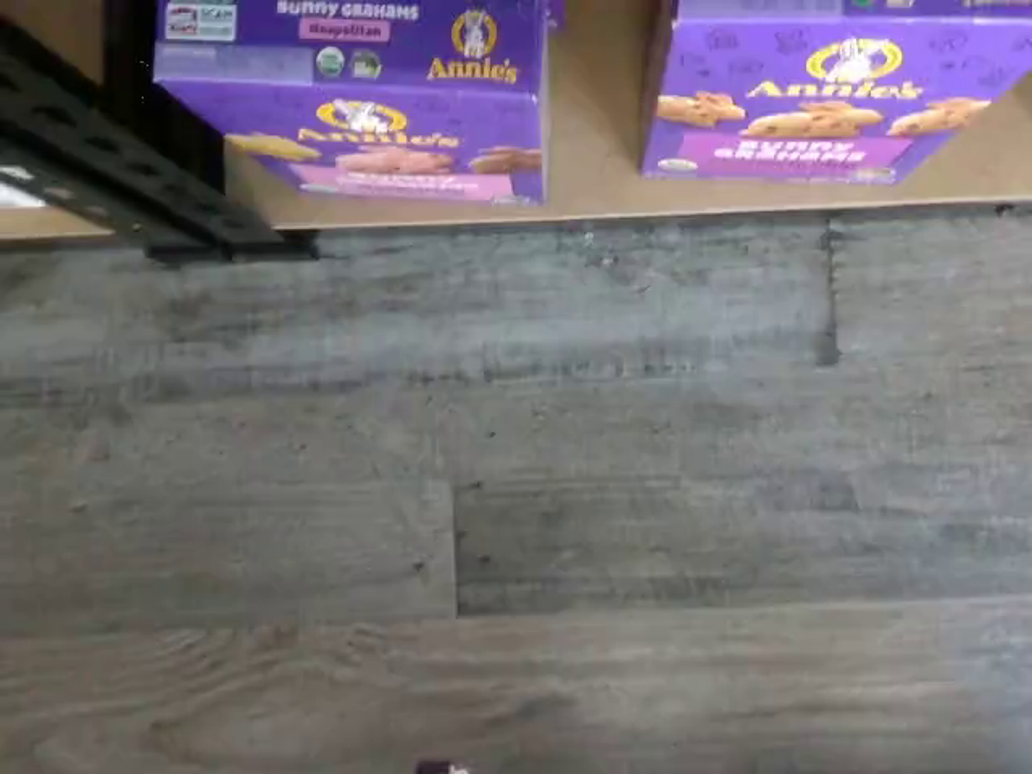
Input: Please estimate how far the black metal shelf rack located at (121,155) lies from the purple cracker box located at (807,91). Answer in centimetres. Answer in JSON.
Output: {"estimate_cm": 28.0}
